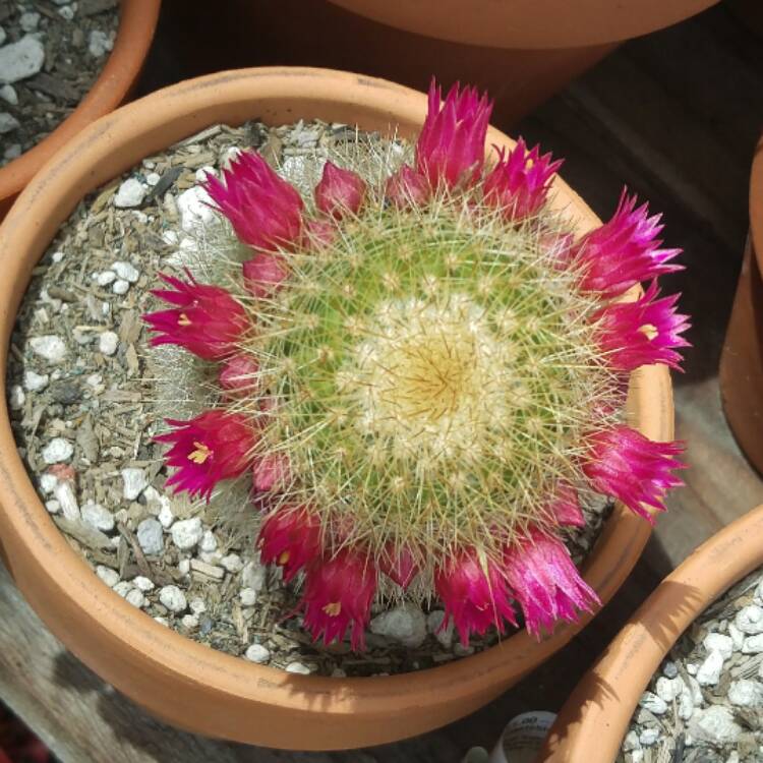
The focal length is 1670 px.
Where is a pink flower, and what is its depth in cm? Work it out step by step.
Location: (546, 582)
Opposite edges: (522, 538), (569, 622)
Size in the image = √((569 - 522)² + (622 - 538)²) = 96 px
Actual size ≈ 1.7 cm
Distance from the camera = focal length · actual size / size in the image = 1670 · 1.7 / 96 = 29.6 cm
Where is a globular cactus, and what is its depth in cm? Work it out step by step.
Location: (427, 377)
Opposite edges: (431, 89), (476, 630)
Size in the image = √((476 - 431)² + (630 - 89)²) = 543 px
Actual size ≈ 9.8 cm
Distance from the camera = focal length · actual size / size in the image = 1670 · 9.8 / 543 = 30.1 cm
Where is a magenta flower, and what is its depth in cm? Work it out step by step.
Location: (453, 136)
Opposite edges: (443, 184), (464, 87)
Size in the image = √((464 - 443)² + (184 - 87)²) = 99 px
Actual size ≈ 1.9 cm
Distance from the camera = focal length · actual size / size in the image = 1670 · 1.9 / 99 = 32.1 cm
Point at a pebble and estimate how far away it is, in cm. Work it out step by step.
Location: (402, 625)
Opposite edges: (370, 622), (425, 628)
Size in the image = √((425 - 370)² + (628 - 622)²) = 55 px
Actual size ≈ 1.2 cm
Distance from the camera = focal length · actual size / size in the image = 1670 · 1.2 / 55 = 36.4 cm
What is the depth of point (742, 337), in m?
0.46
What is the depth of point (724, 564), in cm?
36.7
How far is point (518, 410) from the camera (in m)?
0.29
